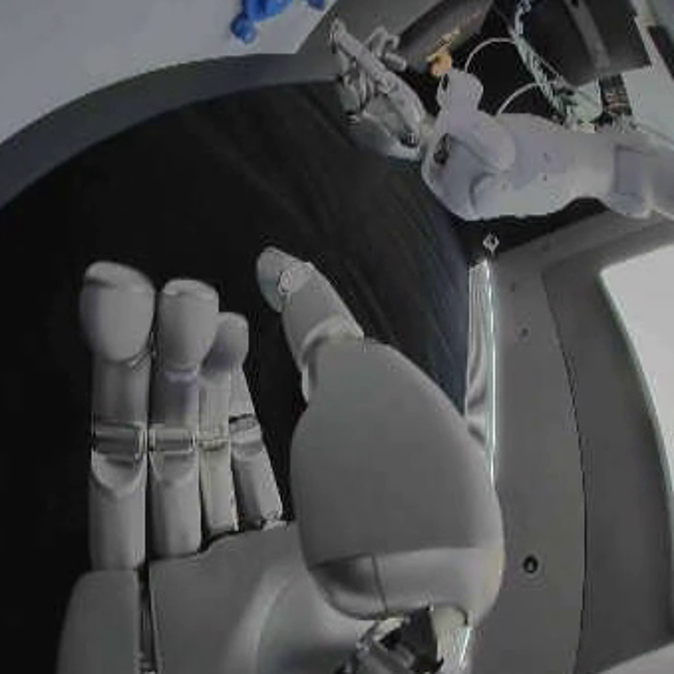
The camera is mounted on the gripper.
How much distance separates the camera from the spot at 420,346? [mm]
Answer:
1352 mm
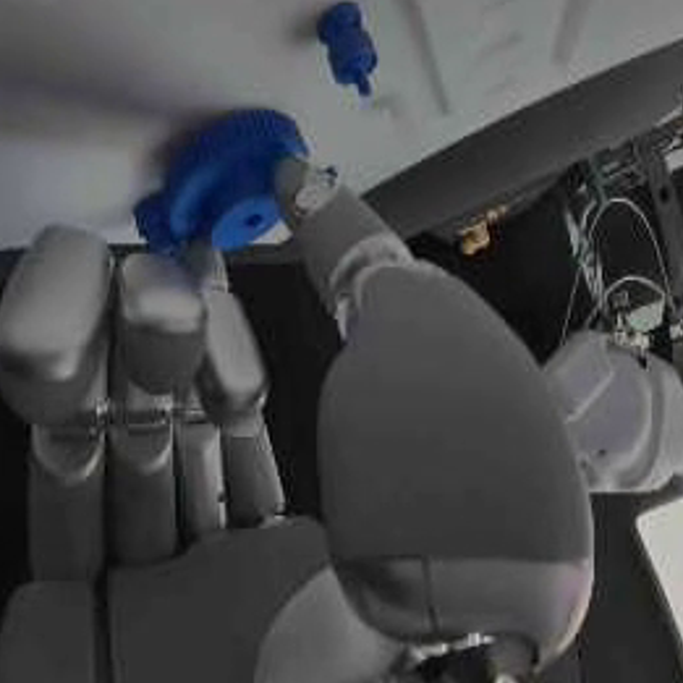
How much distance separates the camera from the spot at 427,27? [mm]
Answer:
93 mm
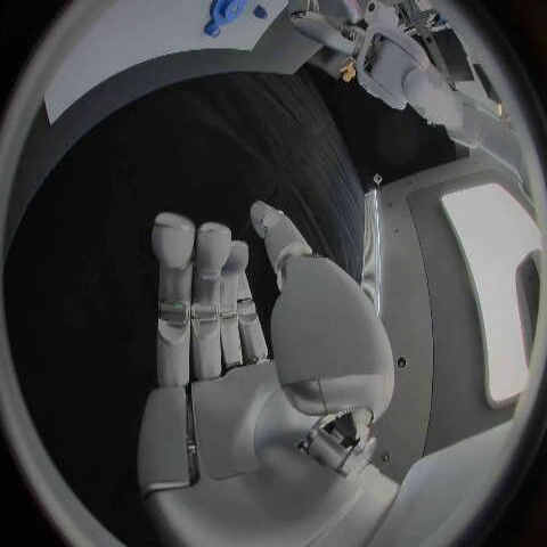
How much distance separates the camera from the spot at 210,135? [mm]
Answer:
473 mm
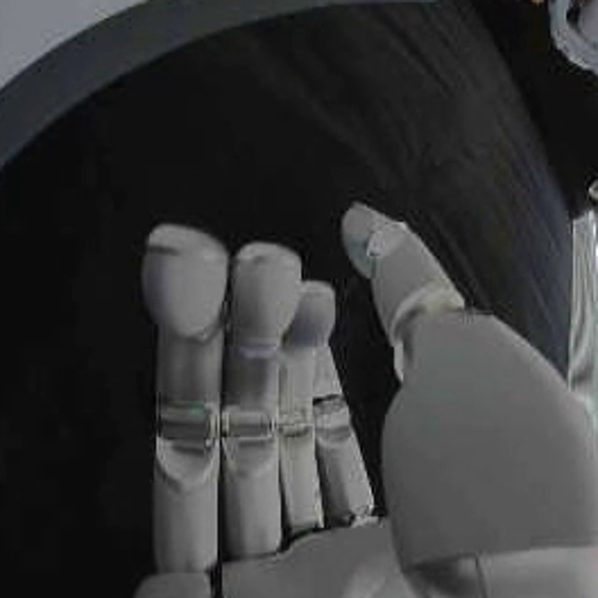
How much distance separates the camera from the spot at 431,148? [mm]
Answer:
870 mm
